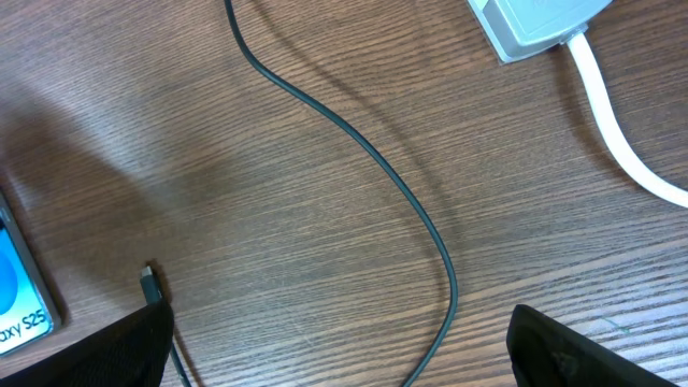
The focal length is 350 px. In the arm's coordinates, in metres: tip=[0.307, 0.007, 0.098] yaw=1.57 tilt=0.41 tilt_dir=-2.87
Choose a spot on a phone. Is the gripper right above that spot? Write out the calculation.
Phone: pixel (29, 316)
Where the gripper would land: (363, 246)
Offset right in the image: about -0.221 m
Offset up in the image: about -0.052 m
Image right, in the arm's axes = (cos(yaw), sin(yaw)) = (cos(1.57), sin(1.57)) = (0.001, 1.000)
Image up, in the arm's axes = (-sin(yaw), cos(yaw)) = (-1.000, 0.001)
Move = offset right * image right + offset up * image up = -0.221 * (0.001, 1.000) + (-0.052) * (-1.000, 0.001) = (0.052, -0.221) m
Target = tip + move = (0.307, 0.007) + (0.052, -0.221) = (0.359, -0.214) m
Distance to move = sqrt(0.052^2 + (-0.221)^2) = 0.227 m
Lined up (within 0.02 m)? 0.227 >= 0.02, so no
